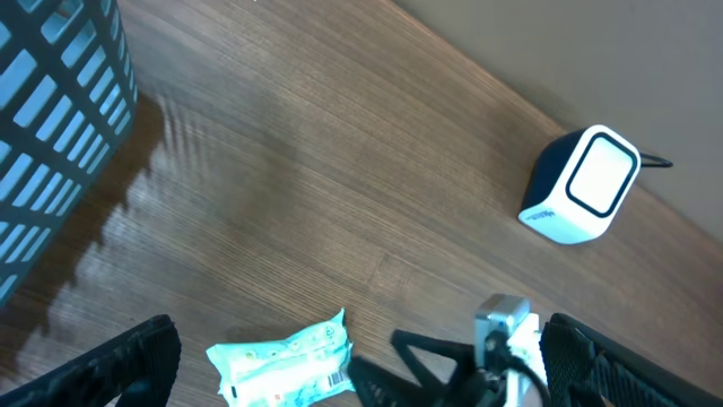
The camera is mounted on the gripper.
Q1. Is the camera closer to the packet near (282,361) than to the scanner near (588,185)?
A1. Yes.

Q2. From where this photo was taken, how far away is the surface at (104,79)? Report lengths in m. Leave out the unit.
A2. 0.235

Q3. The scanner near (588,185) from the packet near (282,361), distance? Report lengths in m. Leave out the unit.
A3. 0.368

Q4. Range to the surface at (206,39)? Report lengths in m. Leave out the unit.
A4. 0.373

